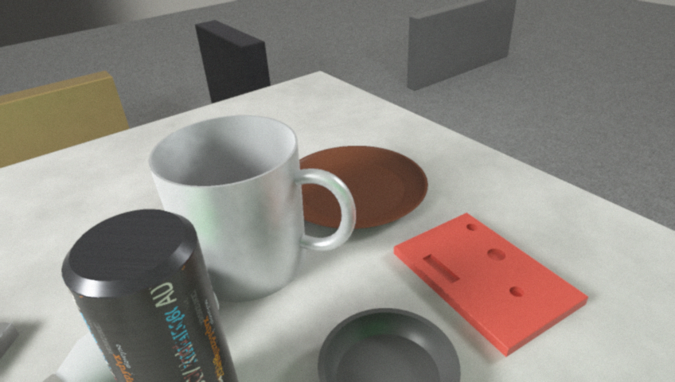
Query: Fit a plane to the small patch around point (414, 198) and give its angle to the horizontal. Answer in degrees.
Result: 24°.
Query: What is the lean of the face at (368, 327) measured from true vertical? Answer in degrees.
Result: 33°.
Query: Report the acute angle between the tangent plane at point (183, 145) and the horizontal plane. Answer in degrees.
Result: 89°.
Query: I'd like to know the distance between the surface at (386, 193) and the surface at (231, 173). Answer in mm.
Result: 144 mm.
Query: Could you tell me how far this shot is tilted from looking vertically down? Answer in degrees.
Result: 56°.
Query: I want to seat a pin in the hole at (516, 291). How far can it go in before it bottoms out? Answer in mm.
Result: 5 mm.
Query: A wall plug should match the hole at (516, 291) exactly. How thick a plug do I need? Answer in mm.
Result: 10 mm.
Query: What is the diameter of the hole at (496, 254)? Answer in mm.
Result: 14 mm.
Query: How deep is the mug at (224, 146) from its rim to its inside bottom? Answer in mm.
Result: 100 mm.
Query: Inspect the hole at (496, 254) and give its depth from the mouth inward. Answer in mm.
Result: 4 mm.
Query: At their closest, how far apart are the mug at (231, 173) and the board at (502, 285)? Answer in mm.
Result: 46 mm.
